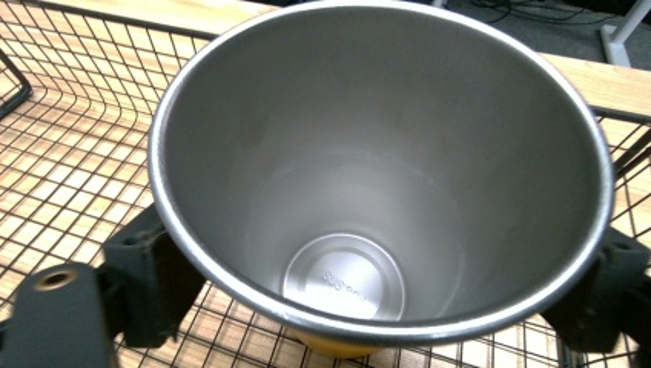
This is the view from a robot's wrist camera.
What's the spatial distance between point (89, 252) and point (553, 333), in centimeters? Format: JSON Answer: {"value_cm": 22.7}
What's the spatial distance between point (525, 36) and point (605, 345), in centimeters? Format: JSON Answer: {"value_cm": 172.4}
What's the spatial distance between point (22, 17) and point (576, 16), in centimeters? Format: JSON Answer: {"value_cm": 197.4}
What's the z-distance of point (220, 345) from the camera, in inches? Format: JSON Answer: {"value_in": 5.7}
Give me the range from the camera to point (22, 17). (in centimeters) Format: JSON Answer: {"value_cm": 30.7}
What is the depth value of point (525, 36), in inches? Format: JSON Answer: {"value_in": 56.3}
